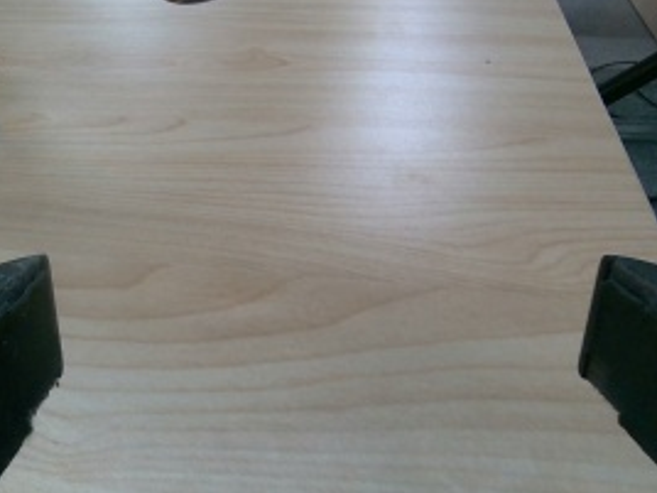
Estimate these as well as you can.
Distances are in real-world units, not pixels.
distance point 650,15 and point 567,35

Just about 164.2cm.

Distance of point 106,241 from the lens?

Roughly 21.4cm from the viewpoint.

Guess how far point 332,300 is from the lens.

That's 19.7cm.

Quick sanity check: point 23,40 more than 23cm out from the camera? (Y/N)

Y

